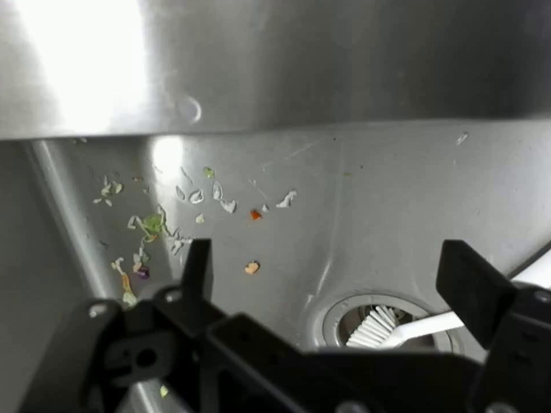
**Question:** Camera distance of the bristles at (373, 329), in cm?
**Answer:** 38.1 cm

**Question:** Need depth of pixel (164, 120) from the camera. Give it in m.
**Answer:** 0.145 m

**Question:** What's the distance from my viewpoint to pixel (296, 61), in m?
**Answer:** 0.123 m

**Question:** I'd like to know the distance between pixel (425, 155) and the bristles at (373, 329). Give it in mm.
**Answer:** 170 mm

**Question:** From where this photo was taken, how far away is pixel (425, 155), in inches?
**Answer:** 11.4 in

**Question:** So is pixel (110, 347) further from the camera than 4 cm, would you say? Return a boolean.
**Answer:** true

